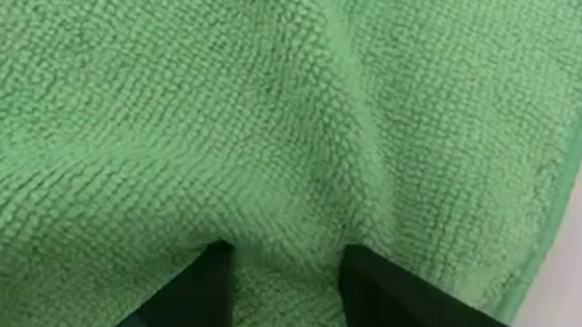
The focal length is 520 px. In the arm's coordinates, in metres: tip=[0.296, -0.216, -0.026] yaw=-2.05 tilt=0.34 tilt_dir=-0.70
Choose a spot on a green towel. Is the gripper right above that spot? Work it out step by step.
Green towel: pixel (282, 207)
Spot straight below the gripper: (283, 270)
Error right in the image: about 0.000 m
Error up in the image: about 0.013 m
Image right, in the arm's axes = (cos(yaw), sin(yaw)) = (cos(-2.05), sin(-2.05)) = (-0.461, -0.887)
Image up, in the arm's axes = (-sin(yaw), cos(yaw)) = (0.887, -0.461)
Move = error right * image right + error up * image up = 0.000 * (-0.461, -0.887) + 0.013 * (0.887, -0.461) = (0.012, -0.006) m
New position = tip + move = (0.296, -0.216) + (0.012, -0.006) = (0.308, -0.222) m
Distance to move = sqrt(0.012^2 + (-0.006)^2) = 0.013 m
Lined up (within 0.02 m)? 0.013 < 0.02, so yes
